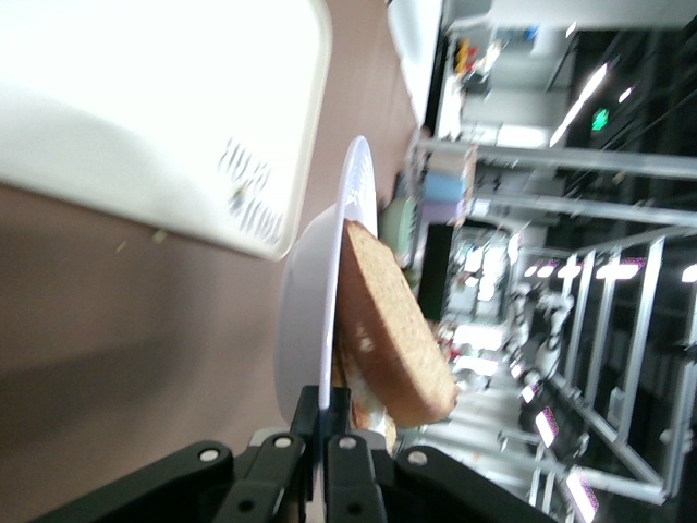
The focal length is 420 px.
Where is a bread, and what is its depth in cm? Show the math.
Position in the image: (386, 332)
Edges: (342, 246), (427, 422)
Apparent size = sqrt((427 - 342)^2 + (422 - 246)^2) = 195 px
Real size: about 8.1 cm
Depth = focal length * real size / apparent size = 420 * 8.1 / 195 = 17.4 cm
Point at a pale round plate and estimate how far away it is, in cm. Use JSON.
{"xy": [308, 291], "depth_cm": 16.9}
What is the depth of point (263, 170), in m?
0.391
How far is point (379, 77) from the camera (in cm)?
74.7
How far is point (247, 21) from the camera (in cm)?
32.9
